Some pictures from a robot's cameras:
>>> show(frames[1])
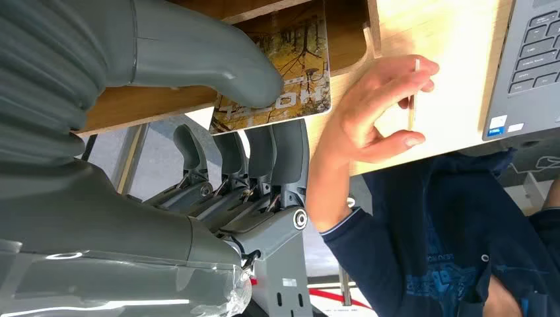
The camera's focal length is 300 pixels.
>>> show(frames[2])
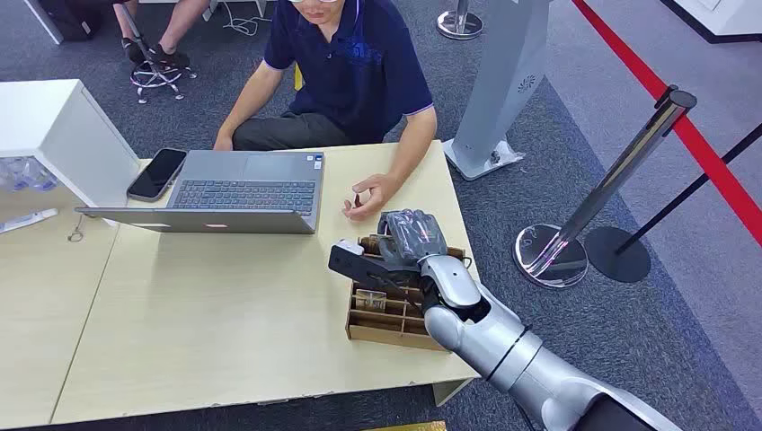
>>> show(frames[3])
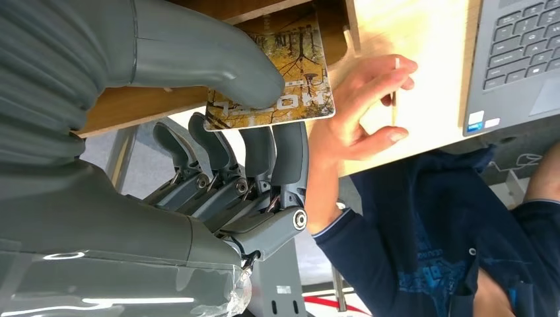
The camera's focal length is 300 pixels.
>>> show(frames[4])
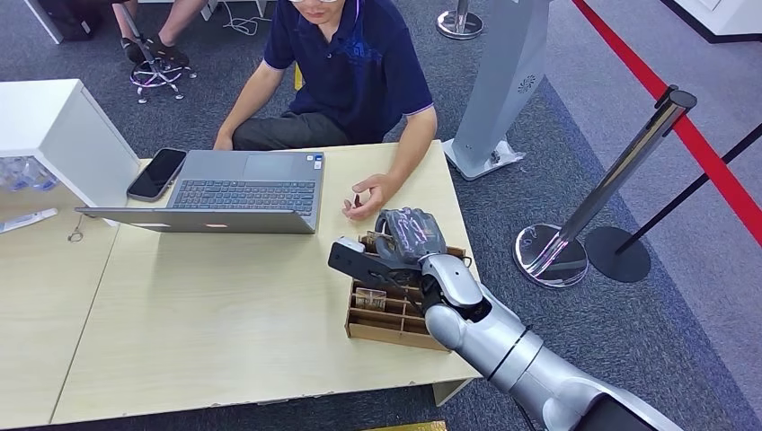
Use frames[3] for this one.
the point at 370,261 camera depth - 46.2 cm
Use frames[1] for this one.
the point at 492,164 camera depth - 59.2 cm
